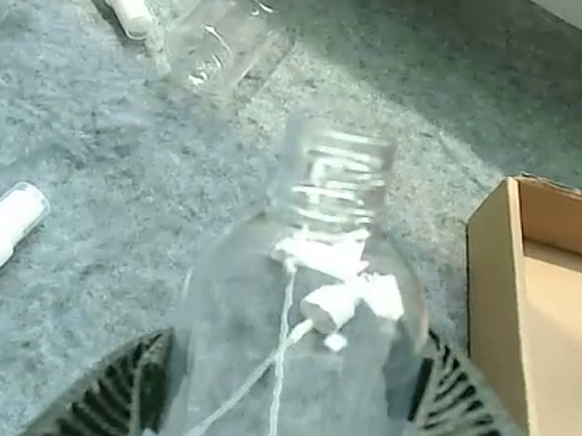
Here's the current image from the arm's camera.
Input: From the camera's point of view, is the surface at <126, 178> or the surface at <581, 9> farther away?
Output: The surface at <581, 9>
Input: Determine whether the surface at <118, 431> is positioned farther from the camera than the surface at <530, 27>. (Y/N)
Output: N
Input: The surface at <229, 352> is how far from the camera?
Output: 11.0 cm
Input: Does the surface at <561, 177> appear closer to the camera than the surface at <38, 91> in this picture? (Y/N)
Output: N
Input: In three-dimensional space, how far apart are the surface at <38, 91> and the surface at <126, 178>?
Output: 6.2 cm
